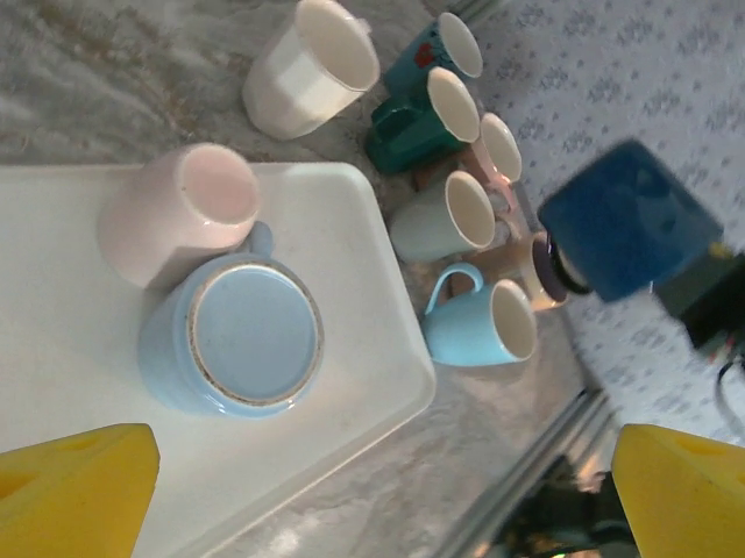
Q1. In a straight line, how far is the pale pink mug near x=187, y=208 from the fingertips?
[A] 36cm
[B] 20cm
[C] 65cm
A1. B

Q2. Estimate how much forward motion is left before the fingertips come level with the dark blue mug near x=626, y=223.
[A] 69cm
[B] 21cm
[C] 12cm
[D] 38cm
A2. B

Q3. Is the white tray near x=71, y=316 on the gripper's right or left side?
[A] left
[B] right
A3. A

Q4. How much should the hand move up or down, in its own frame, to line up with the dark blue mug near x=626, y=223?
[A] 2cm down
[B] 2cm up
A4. A

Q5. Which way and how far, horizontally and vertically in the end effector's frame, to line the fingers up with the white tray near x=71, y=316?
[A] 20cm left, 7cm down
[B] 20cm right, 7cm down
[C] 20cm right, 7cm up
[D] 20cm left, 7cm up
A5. A

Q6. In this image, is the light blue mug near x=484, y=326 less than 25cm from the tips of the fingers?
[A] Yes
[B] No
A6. B

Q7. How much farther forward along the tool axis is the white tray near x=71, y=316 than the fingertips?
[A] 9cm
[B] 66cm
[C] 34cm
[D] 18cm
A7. D

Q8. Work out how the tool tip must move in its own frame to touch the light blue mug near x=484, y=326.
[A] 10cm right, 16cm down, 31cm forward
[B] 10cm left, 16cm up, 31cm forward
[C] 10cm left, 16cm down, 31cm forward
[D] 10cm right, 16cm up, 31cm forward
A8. A

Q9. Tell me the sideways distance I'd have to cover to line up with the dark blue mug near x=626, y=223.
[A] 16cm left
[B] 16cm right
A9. B

